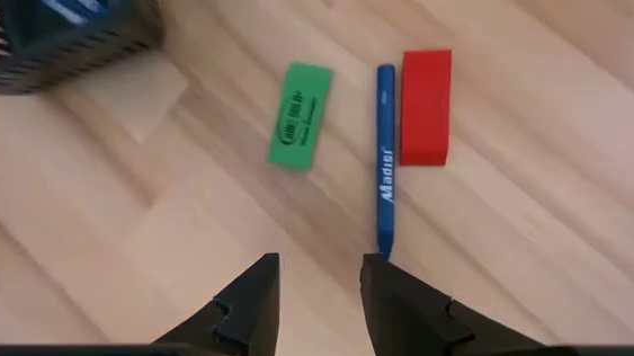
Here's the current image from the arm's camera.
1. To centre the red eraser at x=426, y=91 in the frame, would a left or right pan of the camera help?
right
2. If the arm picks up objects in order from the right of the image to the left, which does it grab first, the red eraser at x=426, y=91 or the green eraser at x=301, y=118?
the red eraser
